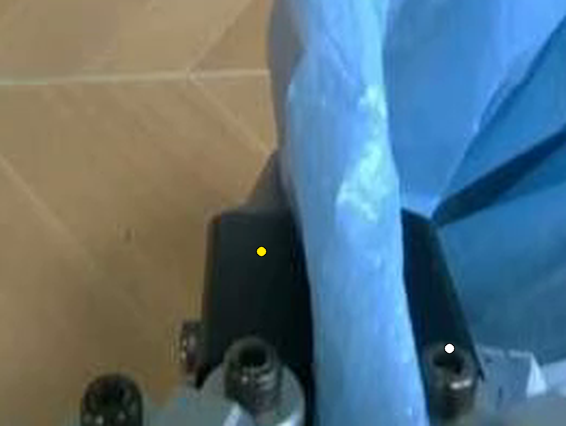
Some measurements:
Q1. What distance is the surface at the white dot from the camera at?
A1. 0.090 m

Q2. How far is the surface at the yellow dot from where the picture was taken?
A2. 0.107 m

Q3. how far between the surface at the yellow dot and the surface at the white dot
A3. 0.031 m

